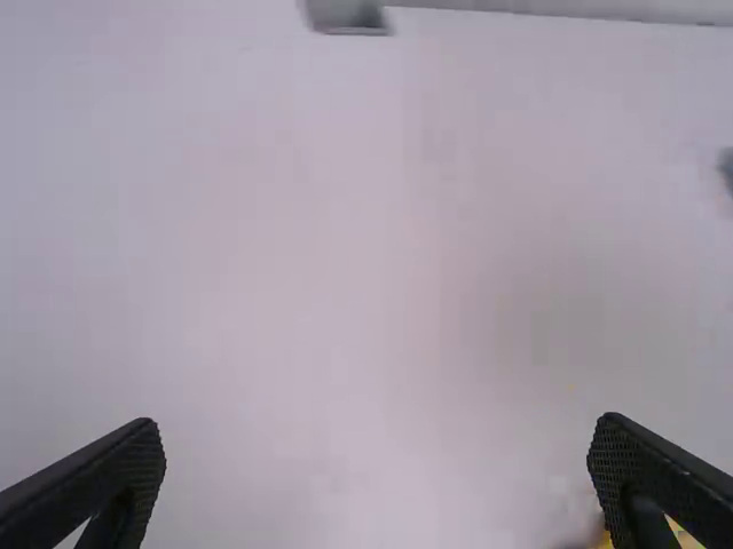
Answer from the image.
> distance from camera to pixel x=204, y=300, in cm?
20.3 cm
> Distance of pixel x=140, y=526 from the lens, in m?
0.085 m
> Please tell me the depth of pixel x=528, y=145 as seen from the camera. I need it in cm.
32.2 cm
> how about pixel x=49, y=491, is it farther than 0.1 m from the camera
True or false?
false
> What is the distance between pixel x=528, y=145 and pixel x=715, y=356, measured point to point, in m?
0.200 m
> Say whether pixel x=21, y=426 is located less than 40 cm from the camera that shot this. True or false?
true
